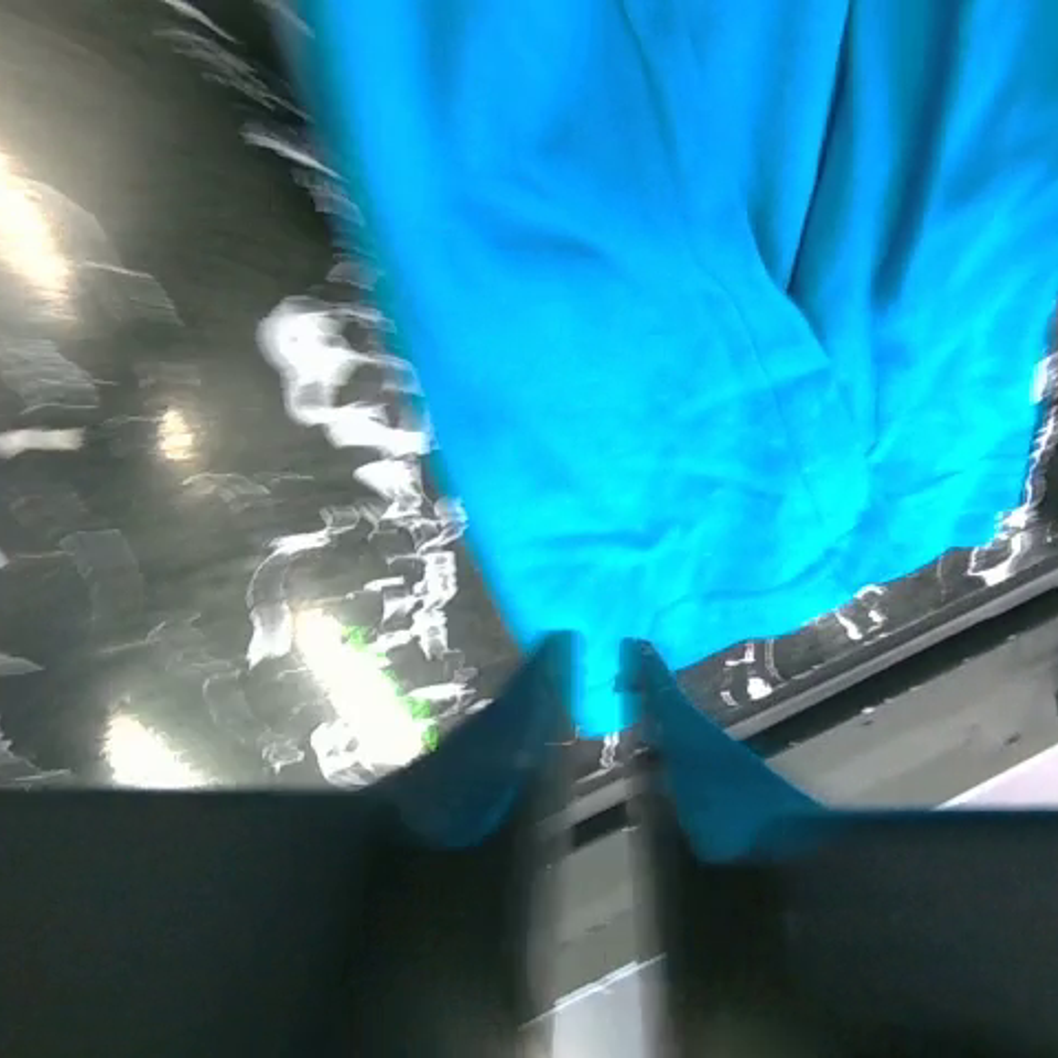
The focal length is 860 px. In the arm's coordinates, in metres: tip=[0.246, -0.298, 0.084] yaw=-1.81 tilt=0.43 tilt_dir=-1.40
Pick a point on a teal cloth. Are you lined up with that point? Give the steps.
Teal cloth: at (726, 265)
Spot straight below the gripper: (489, 450)
Offset right in the picture: about 0.055 m
Offset up in the picture: about 0.036 m
Picture right, in the arm's axes = (cos(yaw), sin(yaw)) = (cos(-1.81), sin(-1.81)) = (-0.237, -0.972)
Picture up, in the arm's axes = (-sin(yaw), cos(yaw)) = (0.972, -0.237)
Move = offset right * picture right + offset up * picture up = 0.055 * (-0.237, -0.972) + 0.036 * (0.972, -0.237) = (0.022, -0.062) m
Goal = tip + move = (0.246, -0.298) + (0.022, -0.062) = (0.268, -0.360) m
Distance to move = sqrt(0.022^2 + (-0.062)^2) = 0.066 m
Lined up (within 0.02 m)? 0.066 >= 0.02, so no
